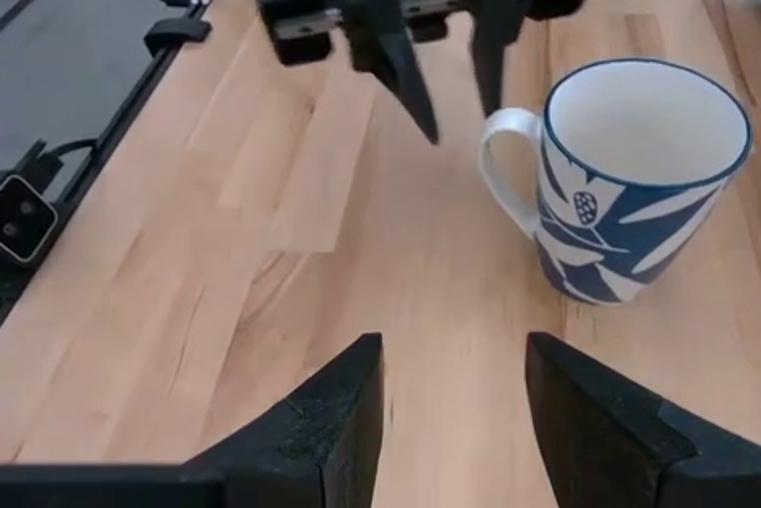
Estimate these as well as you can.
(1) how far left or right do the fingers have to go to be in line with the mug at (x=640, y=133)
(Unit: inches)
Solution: Right 4.0 in
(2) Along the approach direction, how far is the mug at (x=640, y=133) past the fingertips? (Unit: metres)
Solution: 0.166 m
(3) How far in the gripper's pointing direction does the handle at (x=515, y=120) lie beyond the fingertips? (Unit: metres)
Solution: 0.168 m
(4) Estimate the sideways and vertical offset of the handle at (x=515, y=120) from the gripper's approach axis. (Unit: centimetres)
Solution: Right 4.0 cm / up 3.0 cm
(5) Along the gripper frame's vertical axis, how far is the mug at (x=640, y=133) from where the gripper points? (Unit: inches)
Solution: Up 0.9 in
